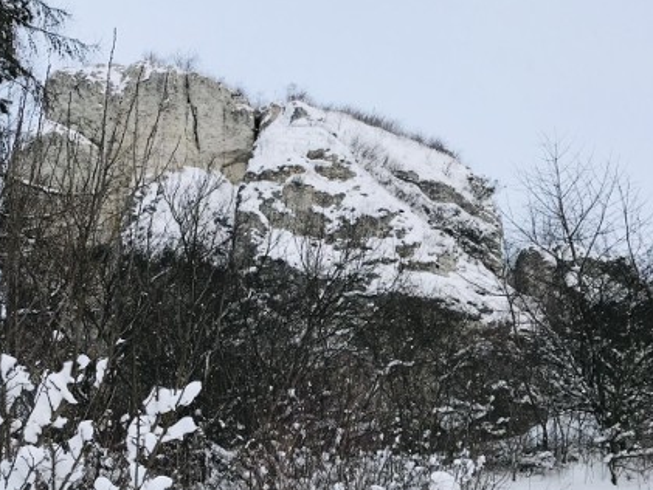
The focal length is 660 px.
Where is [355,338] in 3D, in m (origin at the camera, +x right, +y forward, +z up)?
(0.54, 12.31, -1.75)

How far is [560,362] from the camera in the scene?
10.9 m

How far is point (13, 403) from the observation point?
8.37 feet

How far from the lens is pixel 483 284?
52.6ft

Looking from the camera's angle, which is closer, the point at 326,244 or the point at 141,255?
the point at 141,255

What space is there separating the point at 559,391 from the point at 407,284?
153 inches

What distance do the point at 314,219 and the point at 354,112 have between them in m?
11.4

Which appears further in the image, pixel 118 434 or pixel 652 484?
pixel 652 484

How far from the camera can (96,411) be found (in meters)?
4.61

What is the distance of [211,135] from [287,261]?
869cm

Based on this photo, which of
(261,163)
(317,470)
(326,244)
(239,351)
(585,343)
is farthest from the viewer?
(261,163)

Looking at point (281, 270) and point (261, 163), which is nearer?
point (281, 270)

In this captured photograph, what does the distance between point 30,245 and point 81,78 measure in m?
17.0

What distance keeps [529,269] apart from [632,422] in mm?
6412

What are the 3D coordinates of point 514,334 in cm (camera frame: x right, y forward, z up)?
(340, 1228, -164)

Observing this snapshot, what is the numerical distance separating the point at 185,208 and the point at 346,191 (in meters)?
7.92

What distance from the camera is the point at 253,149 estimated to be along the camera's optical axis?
792 inches

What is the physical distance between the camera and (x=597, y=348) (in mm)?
10517

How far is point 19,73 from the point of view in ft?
21.0

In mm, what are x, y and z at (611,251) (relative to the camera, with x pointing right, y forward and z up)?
(5139, 12430, -145)

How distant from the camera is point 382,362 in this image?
11.8m

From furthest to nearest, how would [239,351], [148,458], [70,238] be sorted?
[239,351] → [70,238] → [148,458]

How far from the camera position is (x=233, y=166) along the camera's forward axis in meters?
19.9
